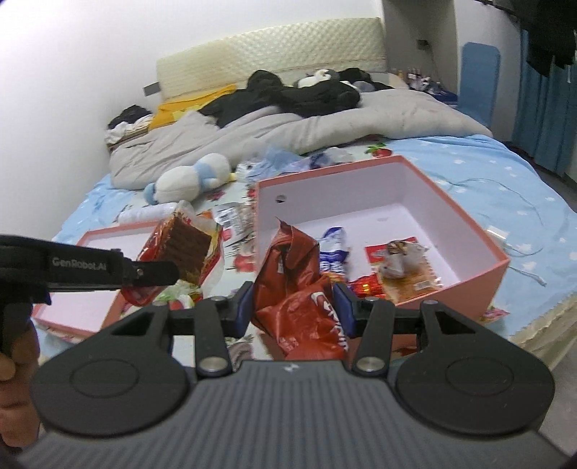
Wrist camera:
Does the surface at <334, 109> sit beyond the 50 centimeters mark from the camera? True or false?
true

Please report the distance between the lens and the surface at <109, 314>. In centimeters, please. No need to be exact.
39 centimeters

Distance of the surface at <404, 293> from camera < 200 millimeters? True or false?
false

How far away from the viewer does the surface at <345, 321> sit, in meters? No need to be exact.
0.10 meters

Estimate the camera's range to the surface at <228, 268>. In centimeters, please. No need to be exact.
49 centimeters

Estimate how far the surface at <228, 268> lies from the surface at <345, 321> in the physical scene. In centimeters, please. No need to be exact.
42 centimeters

